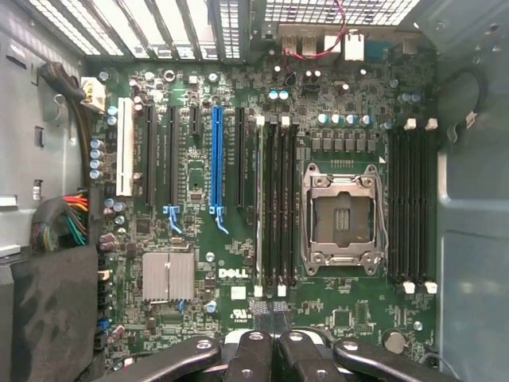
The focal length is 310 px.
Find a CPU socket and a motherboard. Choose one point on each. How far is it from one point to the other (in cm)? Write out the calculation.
CPU socket: pixel (339, 214), depth ≈ 29.0 cm
Motherboard: pixel (244, 177), depth ≈ 28.7 cm
Offset in the image plane ≈ 9.5 cm
Depth offset = 29.0 - 28.7 = 0.3 cm
Distance = sqrt(offset in the image plane^2 + depth offset^2) = sqrt(9.5^2 + 0.3^2) = 9.5 cm
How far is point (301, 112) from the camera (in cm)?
29.3
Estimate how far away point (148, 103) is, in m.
0.29
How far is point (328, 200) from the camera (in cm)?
28.9
